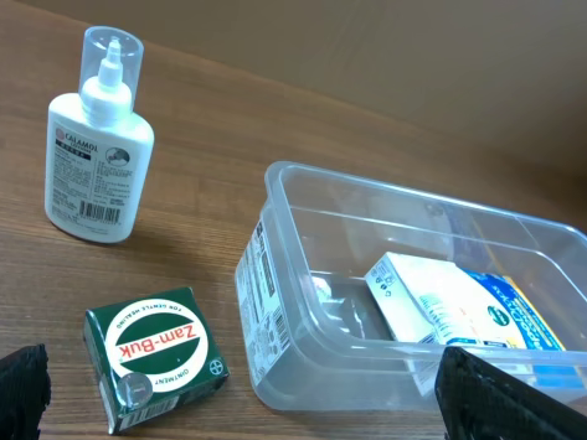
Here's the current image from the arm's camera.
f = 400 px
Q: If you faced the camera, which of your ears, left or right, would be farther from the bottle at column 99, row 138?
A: Left.
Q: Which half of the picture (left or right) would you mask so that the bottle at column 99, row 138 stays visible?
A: Right.
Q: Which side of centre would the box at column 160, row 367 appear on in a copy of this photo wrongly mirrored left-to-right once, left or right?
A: Right.
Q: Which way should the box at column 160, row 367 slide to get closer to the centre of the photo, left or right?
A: Right.
